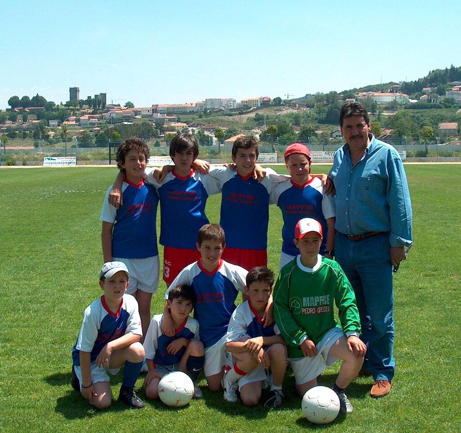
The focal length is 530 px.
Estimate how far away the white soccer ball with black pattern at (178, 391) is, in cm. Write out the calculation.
Edges: (157, 389), (194, 389)
Physical size ≈ 28.4 cm
Apparent size = 194 − 157 = 37 px
Distance from the camera = focal length × physical size / apparent size = 530 × 28.4 / 37 = 406.8 cm
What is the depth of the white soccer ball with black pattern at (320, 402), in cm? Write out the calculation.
Edges: (301, 405), (340, 405)
Physical size ≈ 28.0 cm
Apparent size = 340 − 301 = 39 px
Distance from the camera = focal length × physical size / apparent size = 530 × 28.0 / 39 = 380.5 cm
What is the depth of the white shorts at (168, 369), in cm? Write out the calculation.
Edges: (155, 370), (177, 369)
Physical size ≈ 19.6 cm
Apparent size = √((177 − 155)² + (370 − 369)²) = 22 px
Distance from the camera = focal length × physical size / apparent size = 530 × 19.6 / 22 = 472.2 cm
